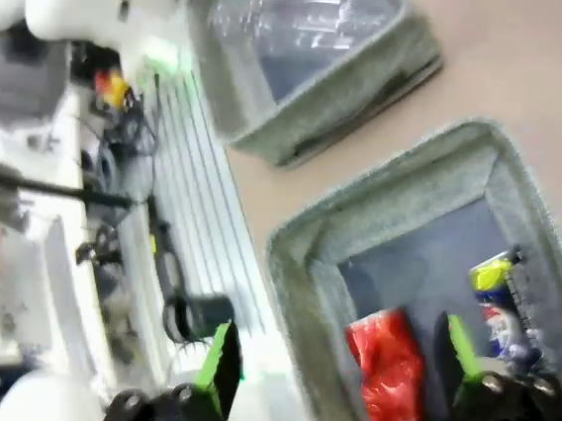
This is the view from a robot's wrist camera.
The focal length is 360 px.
**Can you tell how far the spot at (98,156) is from the camera? I need it in centimetres. Roughly is fine.**
90 cm

**Tell me which of the spot at (211,407) and the spot at (97,348) sits nearer to the lens.**
the spot at (211,407)

**How far off is the spot at (366,360) from whoever took this picture? I need it in centimetres. Roughly is fine.**
28 cm

**Camera distance of the spot at (529,42)? I need it in centimetres. Roughly is fine.**
25 cm

**Is the spot at (325,65) located more distant from the camera compared to the spot at (327,93)?**
yes

